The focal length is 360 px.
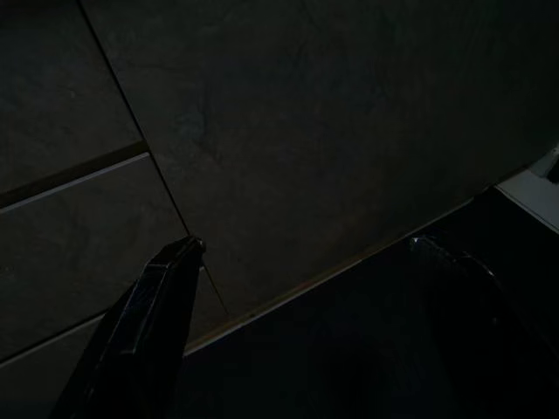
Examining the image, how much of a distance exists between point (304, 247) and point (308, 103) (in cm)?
34.7

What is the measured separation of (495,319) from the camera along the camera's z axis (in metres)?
0.071

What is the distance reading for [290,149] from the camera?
52.5cm

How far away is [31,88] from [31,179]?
0.329 ft

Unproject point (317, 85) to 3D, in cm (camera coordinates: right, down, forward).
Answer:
(4.4, -15.4, 46.8)

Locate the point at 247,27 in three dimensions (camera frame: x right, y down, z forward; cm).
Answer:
(-3.8, -18.2, 37.1)

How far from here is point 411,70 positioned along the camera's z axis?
53.8 centimetres

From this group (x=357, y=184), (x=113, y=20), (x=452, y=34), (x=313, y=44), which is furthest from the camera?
(x=357, y=184)

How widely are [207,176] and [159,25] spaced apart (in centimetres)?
19.9

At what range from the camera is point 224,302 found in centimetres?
74.3

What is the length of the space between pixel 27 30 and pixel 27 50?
16 mm

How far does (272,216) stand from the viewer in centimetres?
61.7

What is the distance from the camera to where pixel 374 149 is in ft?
2.063

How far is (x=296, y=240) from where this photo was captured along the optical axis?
70.9cm

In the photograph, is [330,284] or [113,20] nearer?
[113,20]

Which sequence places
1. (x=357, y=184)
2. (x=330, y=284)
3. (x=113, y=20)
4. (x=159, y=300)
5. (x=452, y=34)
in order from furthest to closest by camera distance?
(x=330, y=284)
(x=357, y=184)
(x=452, y=34)
(x=113, y=20)
(x=159, y=300)

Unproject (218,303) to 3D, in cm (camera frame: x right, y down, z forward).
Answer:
(-13.4, 20.6, 73.3)

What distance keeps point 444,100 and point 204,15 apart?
1.519ft

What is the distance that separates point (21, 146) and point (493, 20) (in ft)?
2.146

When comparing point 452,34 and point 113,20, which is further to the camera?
point 452,34

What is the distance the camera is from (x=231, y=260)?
647 mm

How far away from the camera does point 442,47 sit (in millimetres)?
539

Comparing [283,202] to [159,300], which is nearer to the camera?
[159,300]
